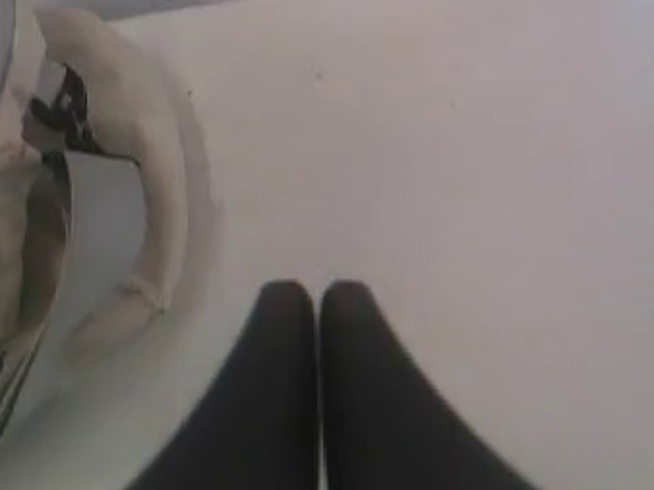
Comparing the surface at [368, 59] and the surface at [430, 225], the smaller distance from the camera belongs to the surface at [430, 225].
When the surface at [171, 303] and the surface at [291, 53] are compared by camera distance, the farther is the surface at [291, 53].
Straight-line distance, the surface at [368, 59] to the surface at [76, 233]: 255 mm.
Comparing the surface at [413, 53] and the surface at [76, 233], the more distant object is the surface at [413, 53].
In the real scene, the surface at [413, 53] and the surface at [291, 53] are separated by 81 mm, point to point.
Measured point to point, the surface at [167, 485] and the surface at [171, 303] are 394 mm apart.
